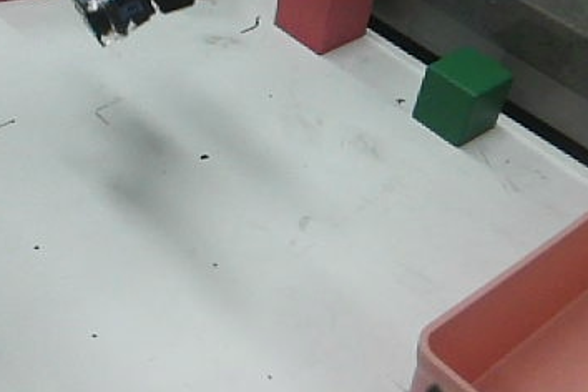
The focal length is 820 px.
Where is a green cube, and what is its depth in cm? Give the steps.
Pixel: (464, 90)
Opposite edges: (442, 134), (482, 54)
Apparent size = √((482 - 442)² + (134 - 54)²) = 89 px
True size ≈ 6.7 cm
Distance = focal length · true size / apparent size = 820 · 6.7 / 89 = 61.7 cm
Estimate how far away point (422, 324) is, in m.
0.517
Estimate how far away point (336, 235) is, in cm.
56.5
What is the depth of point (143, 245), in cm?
54.3
